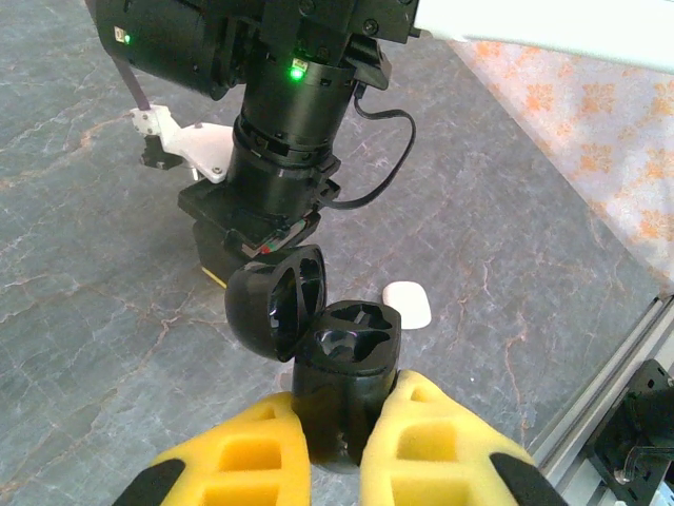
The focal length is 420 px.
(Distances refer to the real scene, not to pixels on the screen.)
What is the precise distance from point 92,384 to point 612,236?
28.09 inches

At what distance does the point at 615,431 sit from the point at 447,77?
55.8 cm

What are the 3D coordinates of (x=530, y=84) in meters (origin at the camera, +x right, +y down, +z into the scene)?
(0.352, -0.300, 0.729)

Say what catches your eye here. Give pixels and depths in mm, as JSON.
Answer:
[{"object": "black charging case", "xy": [353, 349], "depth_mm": 89}]

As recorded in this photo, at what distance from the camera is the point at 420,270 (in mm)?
437

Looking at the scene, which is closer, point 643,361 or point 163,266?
point 163,266

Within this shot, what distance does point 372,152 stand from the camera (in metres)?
0.506

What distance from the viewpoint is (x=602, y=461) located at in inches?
15.57

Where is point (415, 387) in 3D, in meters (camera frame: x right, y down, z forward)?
(0.017, 0.027, 0.083)

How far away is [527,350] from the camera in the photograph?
0.440m

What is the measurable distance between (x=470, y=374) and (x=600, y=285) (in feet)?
0.980

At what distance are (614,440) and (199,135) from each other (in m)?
0.482

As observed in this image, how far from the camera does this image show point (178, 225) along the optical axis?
350 millimetres

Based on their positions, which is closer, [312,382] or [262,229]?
[312,382]

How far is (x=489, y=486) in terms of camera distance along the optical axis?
0.176 ft

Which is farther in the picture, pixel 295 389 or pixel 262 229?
pixel 262 229

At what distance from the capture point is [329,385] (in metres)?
0.075

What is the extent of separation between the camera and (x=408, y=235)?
1.495 feet
